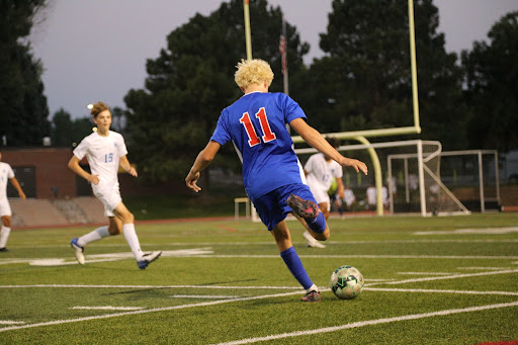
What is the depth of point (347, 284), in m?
6.207
